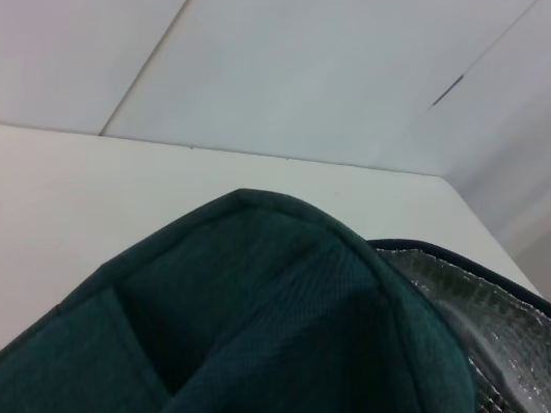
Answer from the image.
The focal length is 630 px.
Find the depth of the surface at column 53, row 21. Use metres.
0.364
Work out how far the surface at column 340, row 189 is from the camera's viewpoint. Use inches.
26.5
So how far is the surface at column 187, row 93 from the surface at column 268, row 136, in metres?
0.125
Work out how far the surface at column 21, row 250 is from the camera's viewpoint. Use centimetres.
34.9
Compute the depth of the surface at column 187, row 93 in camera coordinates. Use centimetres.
47.7
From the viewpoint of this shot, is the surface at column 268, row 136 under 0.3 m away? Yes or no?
no
